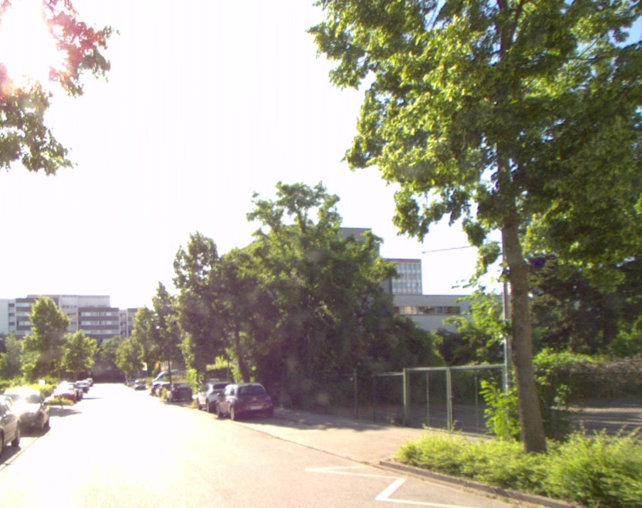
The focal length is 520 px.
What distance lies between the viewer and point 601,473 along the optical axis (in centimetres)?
621

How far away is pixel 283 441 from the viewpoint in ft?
46.6

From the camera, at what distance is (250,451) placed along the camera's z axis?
12.0m

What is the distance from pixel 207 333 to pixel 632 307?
26.0 metres

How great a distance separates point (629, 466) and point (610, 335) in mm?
36265

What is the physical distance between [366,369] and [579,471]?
21244 mm

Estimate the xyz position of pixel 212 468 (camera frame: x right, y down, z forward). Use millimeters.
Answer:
(-2098, 4195, 9581)

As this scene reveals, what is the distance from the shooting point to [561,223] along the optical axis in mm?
7389

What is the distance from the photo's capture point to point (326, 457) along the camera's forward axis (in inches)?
449

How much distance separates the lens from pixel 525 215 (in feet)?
23.2

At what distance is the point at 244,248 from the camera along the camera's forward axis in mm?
28630

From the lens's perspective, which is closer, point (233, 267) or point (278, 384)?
point (278, 384)

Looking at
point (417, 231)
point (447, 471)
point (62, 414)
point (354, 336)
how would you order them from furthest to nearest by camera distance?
point (354, 336) → point (62, 414) → point (417, 231) → point (447, 471)

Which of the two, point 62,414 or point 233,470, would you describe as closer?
point 233,470

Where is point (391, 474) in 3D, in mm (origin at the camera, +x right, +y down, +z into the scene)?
(1261, 3916, 9230)

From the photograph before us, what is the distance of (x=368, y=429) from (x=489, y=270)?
774 centimetres

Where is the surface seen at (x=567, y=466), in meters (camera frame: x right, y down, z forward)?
(2.86, 2.53, 6.55)

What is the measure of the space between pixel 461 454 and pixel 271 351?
17041 mm

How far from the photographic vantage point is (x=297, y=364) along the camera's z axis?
26830mm

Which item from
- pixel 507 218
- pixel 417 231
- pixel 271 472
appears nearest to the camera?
pixel 507 218

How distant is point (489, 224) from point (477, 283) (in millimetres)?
3260

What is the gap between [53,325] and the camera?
111 feet

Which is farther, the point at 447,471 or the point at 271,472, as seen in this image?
the point at 271,472
